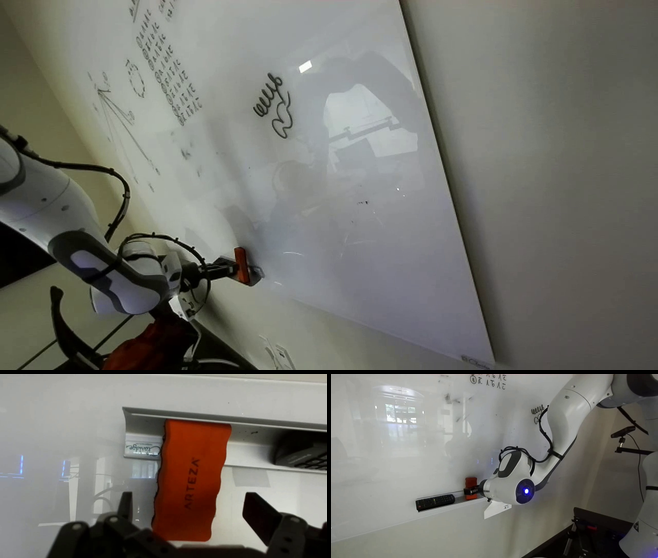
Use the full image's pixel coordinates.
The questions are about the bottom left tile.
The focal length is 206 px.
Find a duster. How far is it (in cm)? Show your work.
Pixel: (192, 478)
Opposite edges: (180, 540), (198, 422)
Apparent span = sqrt((198 - 180)^2 + (540 - 422)^2) = 119 px
Real span ≈ 10.6 cm
Distance = focal length * real span / apparent span = 206 * 10.6 / 119 = 18.3 cm
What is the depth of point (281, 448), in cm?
20.7
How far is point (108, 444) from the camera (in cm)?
23.6
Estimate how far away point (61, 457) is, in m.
0.235
